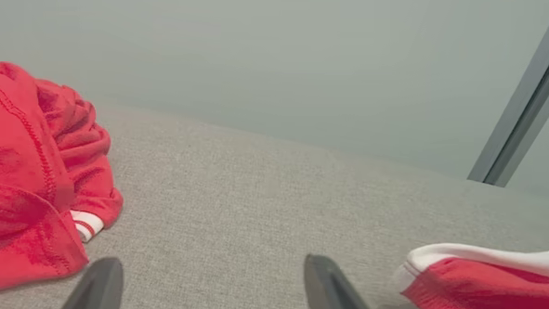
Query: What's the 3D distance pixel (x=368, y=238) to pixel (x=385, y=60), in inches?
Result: 17.6 in
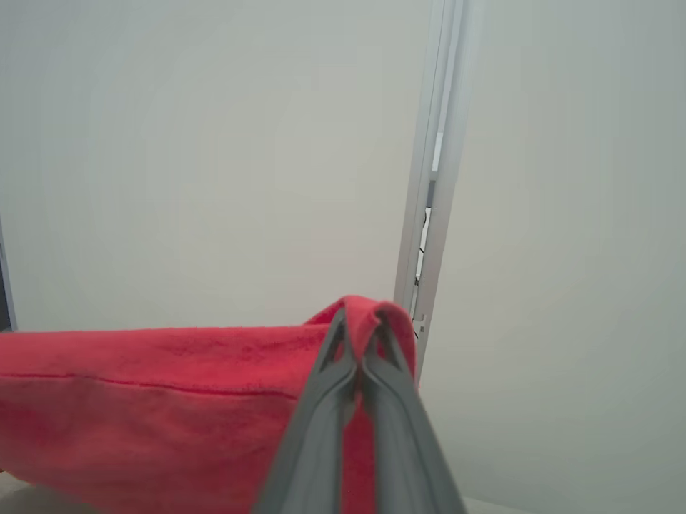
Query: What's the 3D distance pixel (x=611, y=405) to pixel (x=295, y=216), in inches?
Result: 25.3 in
